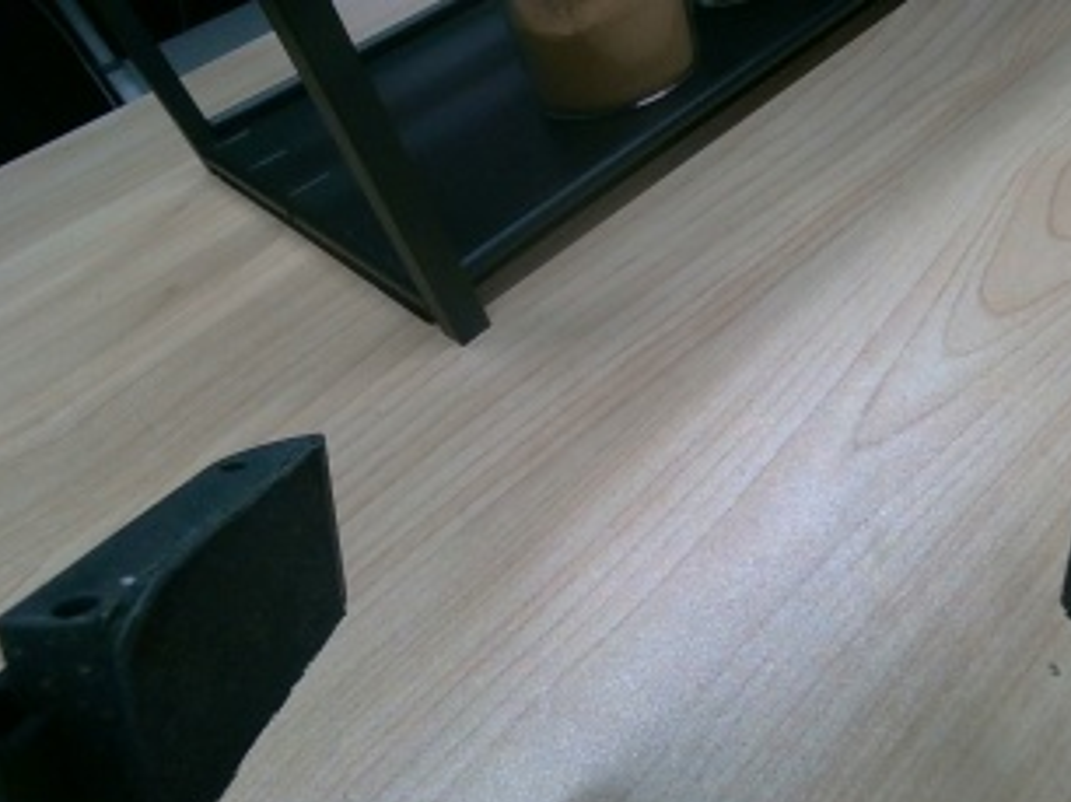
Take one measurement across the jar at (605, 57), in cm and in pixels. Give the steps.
True size ≈ 5.0 cm
Edges: (526, 57), (691, 57)
Apparent size = 691 - 526 = 165 px
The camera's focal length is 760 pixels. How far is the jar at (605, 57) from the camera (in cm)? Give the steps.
Depth = focal length × true size / apparent size = 760 × 5.0 / 165 = 23.0 cm
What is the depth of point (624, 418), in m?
0.16
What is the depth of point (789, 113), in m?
0.23
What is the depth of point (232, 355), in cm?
20.6
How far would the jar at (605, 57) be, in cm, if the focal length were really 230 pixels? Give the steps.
Depth = focal length × true size / apparent size = 230 × 5.0 / 165 = 7.0 cm
